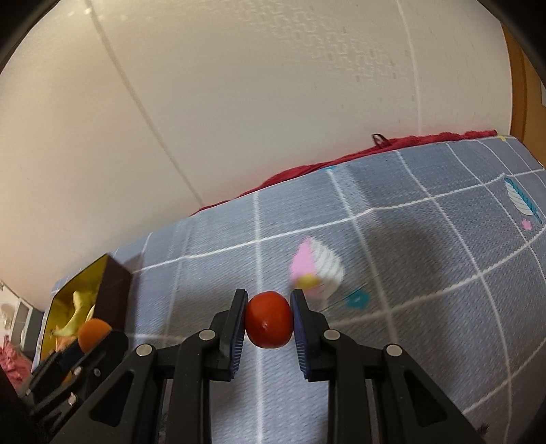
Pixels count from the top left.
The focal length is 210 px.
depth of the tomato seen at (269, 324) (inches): 3.7
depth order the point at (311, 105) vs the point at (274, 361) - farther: point at (311, 105)
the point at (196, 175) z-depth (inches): 12.2
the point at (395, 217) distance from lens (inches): 7.3
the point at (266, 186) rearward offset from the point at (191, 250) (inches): 1.8
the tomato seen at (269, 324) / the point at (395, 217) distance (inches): 6.7
